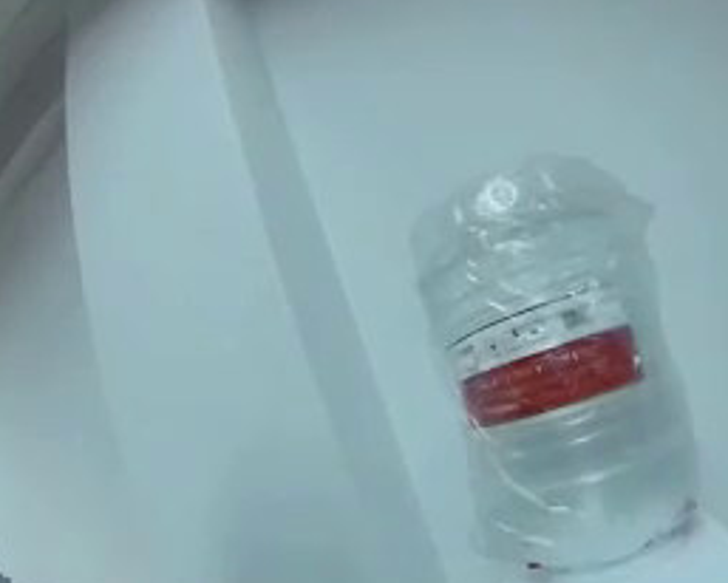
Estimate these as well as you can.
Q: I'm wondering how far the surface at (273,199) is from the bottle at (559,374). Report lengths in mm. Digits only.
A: 634
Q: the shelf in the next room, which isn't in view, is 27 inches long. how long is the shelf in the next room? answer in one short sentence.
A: the shelf is 27 inches long.
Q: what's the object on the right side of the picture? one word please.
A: bottle
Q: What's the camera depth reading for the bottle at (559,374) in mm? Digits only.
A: 379
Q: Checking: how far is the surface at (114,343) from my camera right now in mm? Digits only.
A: 886
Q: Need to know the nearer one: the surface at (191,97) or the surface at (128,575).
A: surface at (191,97)
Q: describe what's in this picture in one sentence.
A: a clear container with a red and white label, wrapped in see-through plastic, is next to some plain pale surfaces.
